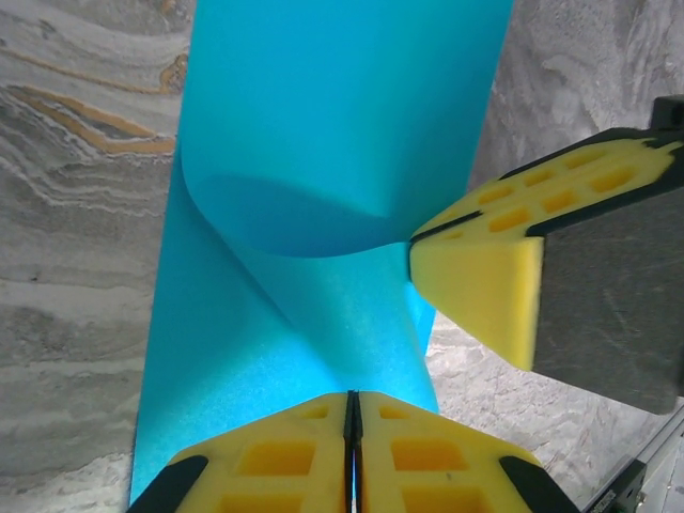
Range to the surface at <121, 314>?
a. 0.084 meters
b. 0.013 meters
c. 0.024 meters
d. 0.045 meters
a
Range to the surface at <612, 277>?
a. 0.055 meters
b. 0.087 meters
b
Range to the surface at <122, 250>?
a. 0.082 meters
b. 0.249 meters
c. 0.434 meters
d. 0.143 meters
a
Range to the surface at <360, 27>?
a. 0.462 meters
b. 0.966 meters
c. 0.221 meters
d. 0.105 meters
d
